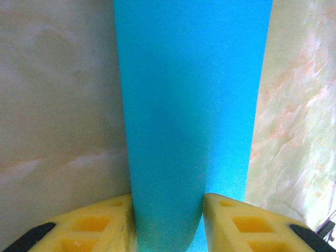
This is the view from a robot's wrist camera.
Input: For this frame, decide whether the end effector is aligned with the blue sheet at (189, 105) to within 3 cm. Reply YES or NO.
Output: NO
